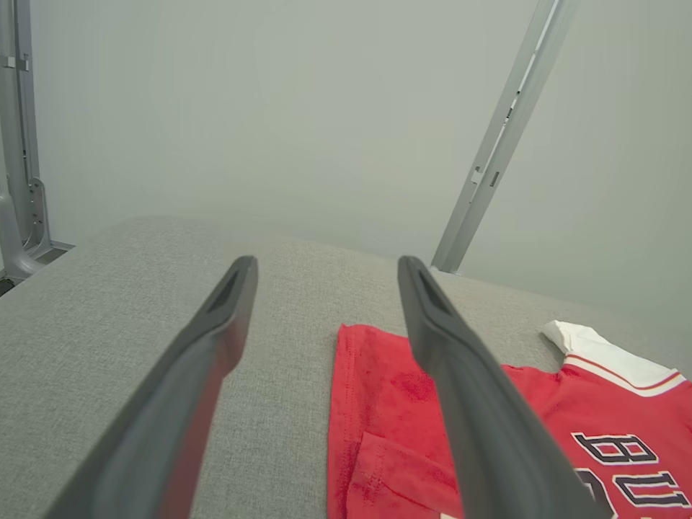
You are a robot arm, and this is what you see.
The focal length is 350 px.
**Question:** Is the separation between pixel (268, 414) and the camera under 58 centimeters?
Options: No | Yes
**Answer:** Yes

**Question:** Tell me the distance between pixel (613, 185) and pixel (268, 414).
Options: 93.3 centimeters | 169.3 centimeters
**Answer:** 93.3 centimeters

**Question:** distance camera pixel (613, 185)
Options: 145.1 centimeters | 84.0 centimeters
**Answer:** 84.0 centimeters

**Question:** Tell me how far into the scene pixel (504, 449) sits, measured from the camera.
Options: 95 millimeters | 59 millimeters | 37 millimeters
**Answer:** 59 millimeters

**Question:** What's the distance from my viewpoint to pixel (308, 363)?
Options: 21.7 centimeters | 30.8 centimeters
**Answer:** 30.8 centimeters

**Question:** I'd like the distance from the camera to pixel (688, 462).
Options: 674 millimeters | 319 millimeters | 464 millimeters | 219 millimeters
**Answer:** 319 millimeters

